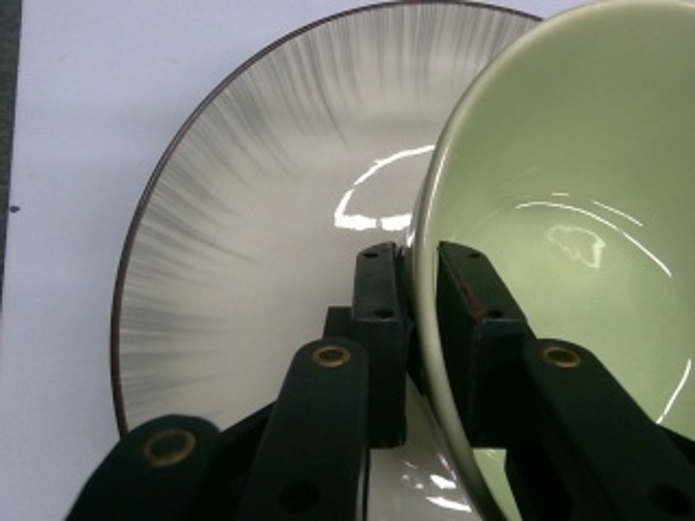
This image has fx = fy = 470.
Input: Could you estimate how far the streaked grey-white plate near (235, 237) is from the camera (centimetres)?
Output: Roughly 12.7cm.
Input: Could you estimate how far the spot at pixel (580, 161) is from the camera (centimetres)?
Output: Roughly 12.3cm.
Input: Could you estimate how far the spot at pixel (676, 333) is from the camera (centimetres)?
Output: Roughly 13.4cm.
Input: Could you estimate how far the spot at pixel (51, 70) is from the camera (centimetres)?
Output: Roughly 14.5cm.
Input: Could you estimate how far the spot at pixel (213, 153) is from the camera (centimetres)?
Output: Roughly 11.9cm.
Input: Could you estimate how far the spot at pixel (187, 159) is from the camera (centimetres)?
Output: Roughly 11.4cm.
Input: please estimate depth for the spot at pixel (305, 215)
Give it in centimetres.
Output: The camera is 13.7cm from the spot at pixel (305, 215).
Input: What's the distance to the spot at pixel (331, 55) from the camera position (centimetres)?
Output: The depth is 13.1cm.
